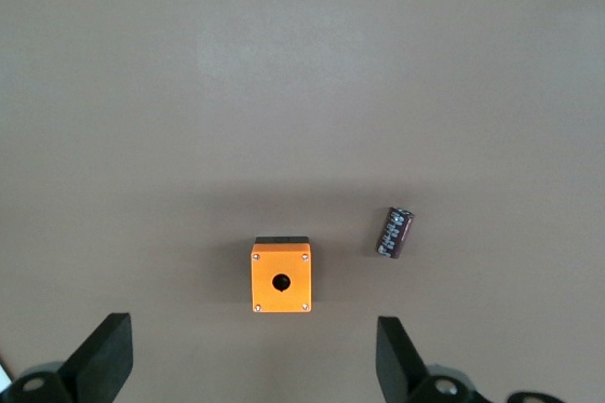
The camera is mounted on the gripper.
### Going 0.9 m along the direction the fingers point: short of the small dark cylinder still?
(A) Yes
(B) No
B

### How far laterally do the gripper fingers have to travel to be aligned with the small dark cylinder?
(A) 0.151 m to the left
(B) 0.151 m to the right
B

